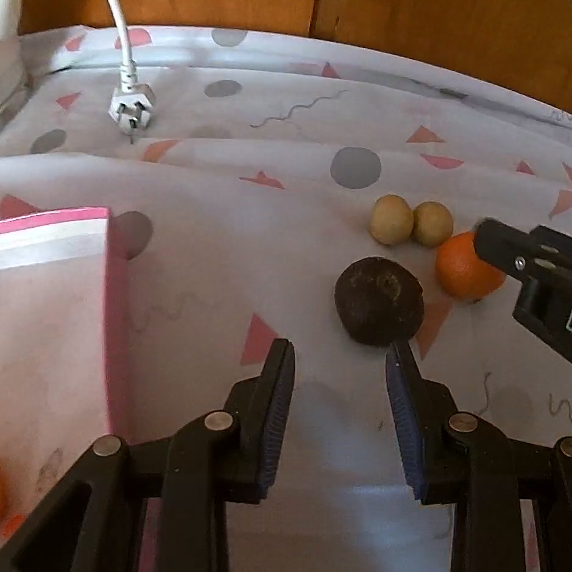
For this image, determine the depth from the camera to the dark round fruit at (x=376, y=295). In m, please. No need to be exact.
approximately 0.16 metres

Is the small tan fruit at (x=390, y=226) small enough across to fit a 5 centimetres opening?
yes

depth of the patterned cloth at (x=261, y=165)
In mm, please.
approximately 212 millimetres

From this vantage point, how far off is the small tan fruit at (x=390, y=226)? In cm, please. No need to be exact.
approximately 20 centimetres

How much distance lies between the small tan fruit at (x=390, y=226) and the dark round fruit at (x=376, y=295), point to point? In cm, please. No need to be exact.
approximately 5 centimetres

